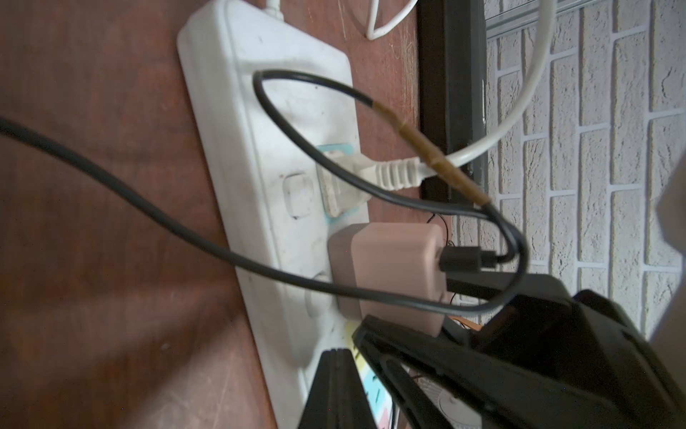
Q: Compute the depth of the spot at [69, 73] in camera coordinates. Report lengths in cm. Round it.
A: 6 centimetres
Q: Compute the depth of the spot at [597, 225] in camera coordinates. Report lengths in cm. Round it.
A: 52 centimetres
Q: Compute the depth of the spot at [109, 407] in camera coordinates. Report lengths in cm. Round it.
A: 7 centimetres
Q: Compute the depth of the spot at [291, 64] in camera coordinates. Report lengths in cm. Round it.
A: 9 centimetres
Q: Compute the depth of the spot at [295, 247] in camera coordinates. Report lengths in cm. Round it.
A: 9 centimetres
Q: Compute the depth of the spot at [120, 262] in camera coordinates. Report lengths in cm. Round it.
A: 7 centimetres
